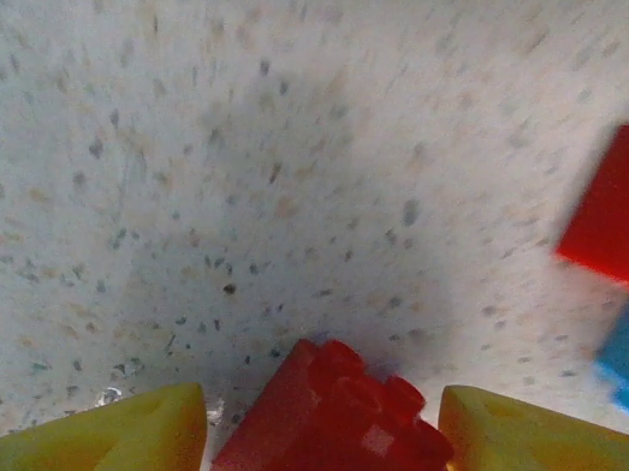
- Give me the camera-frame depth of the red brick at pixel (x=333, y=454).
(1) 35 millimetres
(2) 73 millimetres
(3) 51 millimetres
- (2)
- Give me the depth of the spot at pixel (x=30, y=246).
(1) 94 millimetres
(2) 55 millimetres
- (1)
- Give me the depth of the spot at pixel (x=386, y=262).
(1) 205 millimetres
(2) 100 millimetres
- (2)
